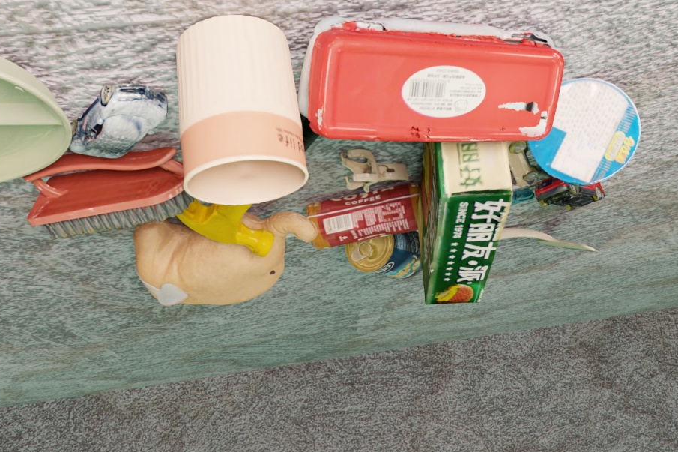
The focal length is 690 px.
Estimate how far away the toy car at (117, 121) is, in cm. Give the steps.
Edges: (147, 85), (89, 155)
True span ~ 7.2 cm
Apparent span = sqrt((147 - 89)**2 + (155 - 85)**2) = 91 px
Distance from the camera = focal length * true span / apparent span = 690 * 7.2 / 91 = 54.6 cm
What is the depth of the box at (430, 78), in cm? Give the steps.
Edges: (301, 77), (560, 87)
True span ~ 19.4 cm
Apparent span = sqrt((560 - 301)**2 + (87 - 77)**2) = 259 px
Distance from the camera = focal length * true span / apparent span = 690 * 19.4 / 259 = 51.7 cm
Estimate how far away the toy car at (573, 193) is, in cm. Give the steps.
Edges: (534, 191), (603, 197)
True span ~ 8.9 cm
Apparent span = sqrt((603 - 534)**2 + (197 - 191)**2) = 69 px
Distance from the camera = focal length * true span / apparent span = 690 * 8.9 / 69 = 89.0 cm
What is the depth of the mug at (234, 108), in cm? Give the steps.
Edges: (234, 14), (247, 204)
True span ~ 13.4 cm
Apparent span = sqrt((247 - 234)**2 + (204 - 14)**2) = 190 px
Distance from the camera = focal length * true span / apparent span = 690 * 13.4 / 190 = 48.7 cm
